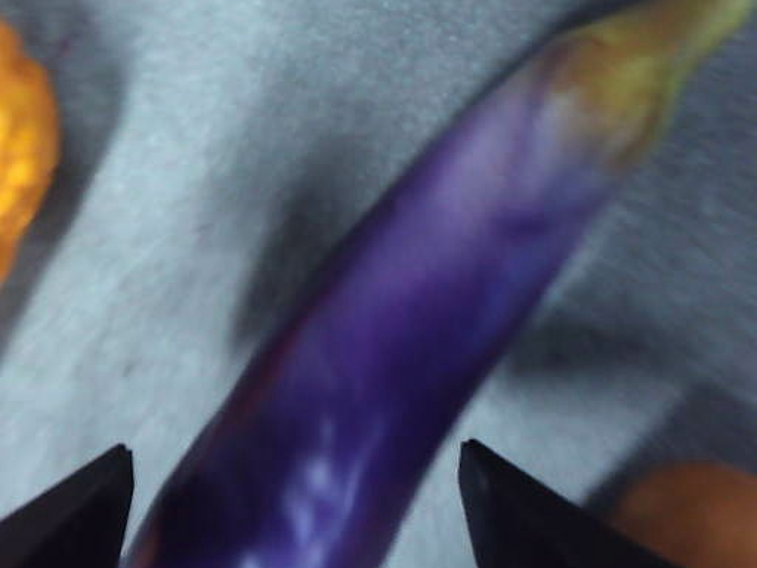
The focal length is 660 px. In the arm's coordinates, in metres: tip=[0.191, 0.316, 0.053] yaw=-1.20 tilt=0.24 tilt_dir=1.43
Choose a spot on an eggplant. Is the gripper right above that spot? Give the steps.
Eggplant: pixel (402, 380)
Going straight down, the gripper lands at: (301, 464)
Error right in the image ≈ 0.017 m
Error up in the image ≈ 0.017 m
Image right, in the arm's axes = (cos(yaw), sin(yaw)) = (cos(-1.20), sin(-1.20)) = (0.362, -0.932)
Image up, in the arm's axes = (-sin(yaw), cos(yaw)) = (0.932, 0.362)
Move = error right × image right + error up × image up = 0.017 × (0.362, -0.932) + 0.017 × (0.932, 0.362) = (0.022, -0.010) m
New position = tip + move = (0.191, 0.316) + (0.022, -0.010) = (0.213, 0.306) m
Distance to move = √(0.022² + (-0.010)²) = 0.024 m
Lined up (within 0.02 m)? 0.024 ≥ 0.02, so no
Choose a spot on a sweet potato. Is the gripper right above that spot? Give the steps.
Sweet potato: pixel (683, 519)
Going straight down, the gripper lands at: (301, 464)
Error right in the image ≈ 0.068 m
Error up in the image ≈ -0.006 m
Image right, in the arm's axes = (cos(yaw), sin(yaw)) = (cos(-1.20), sin(-1.20)) = (0.362, -0.932)
Image up, in the arm's axes = (-sin(yaw), cos(yaw)) = (0.932, 0.362)
Move = error right × image right + error up × image up = 0.068 × (0.362, -0.932) + (-0.006) × (0.932, 0.362) = (0.019, -0.066) m
New position = tip + move = (0.191, 0.316) + (0.019, -0.066) = (0.210, 0.250) m
Distance to move = √(0.019² + (-0.066)²) = 0.069 m
Lined up (within 0.02 m)? 0.069 ≥ 0.02, so no
